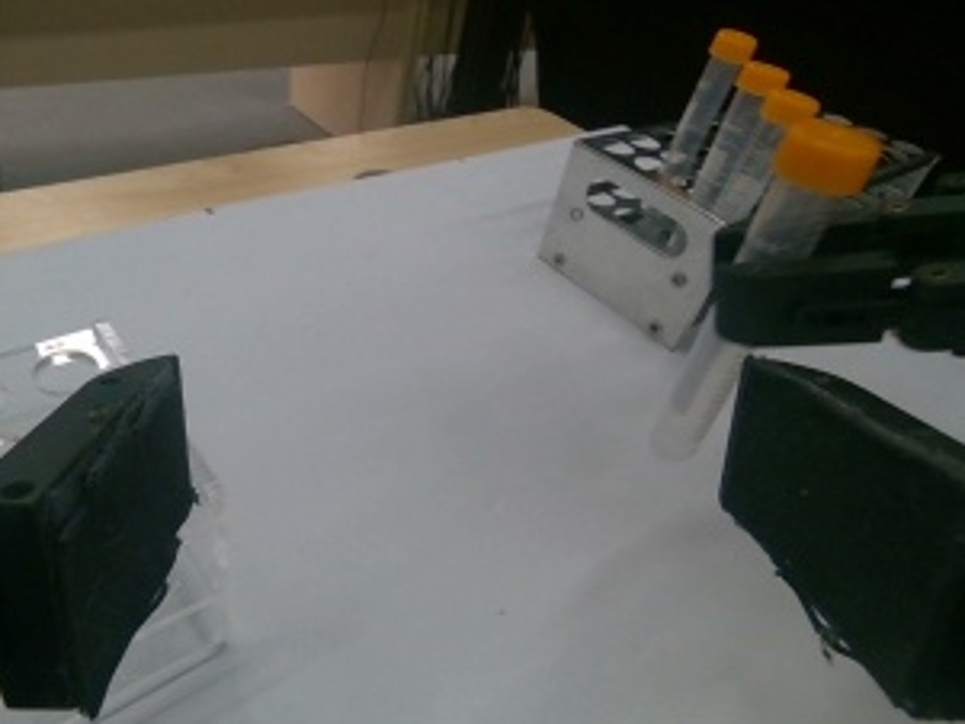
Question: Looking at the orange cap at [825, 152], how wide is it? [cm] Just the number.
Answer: 2.1

